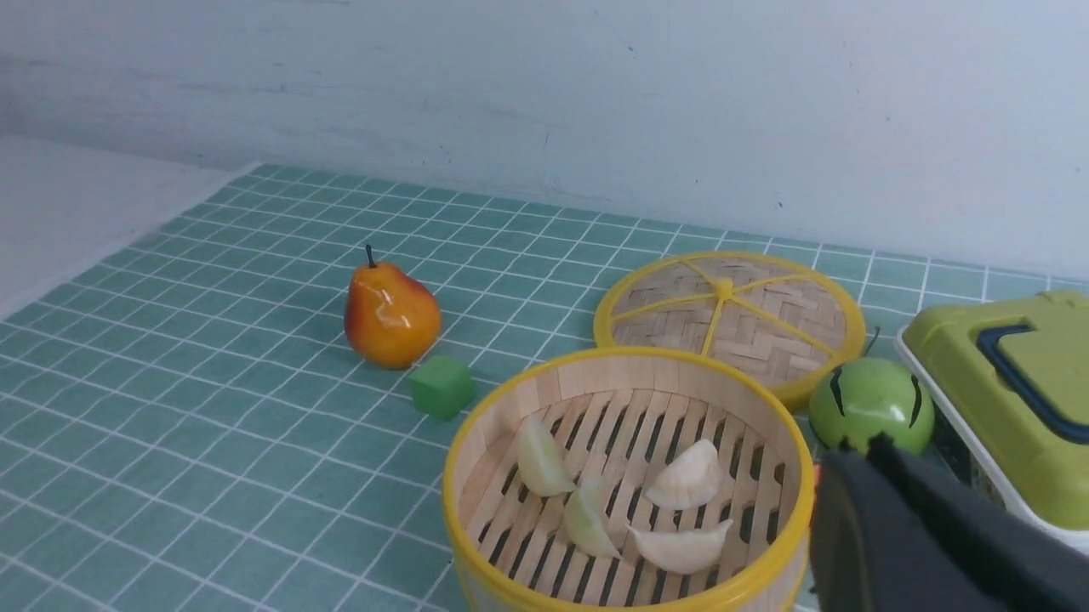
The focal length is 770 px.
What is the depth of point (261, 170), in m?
1.125
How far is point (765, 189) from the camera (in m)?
0.777
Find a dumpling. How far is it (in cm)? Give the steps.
Position in the image: (686, 485)
Edges: (661, 507), (717, 457)
Span in the image = √((717 − 661)² + (507 − 457)²) = 75 px
Actual span ≈ 4.7 cm
Depth = focal length × actual span / span in the image = 770 × 4.7 / 75 = 48.3 cm
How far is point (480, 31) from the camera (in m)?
0.835
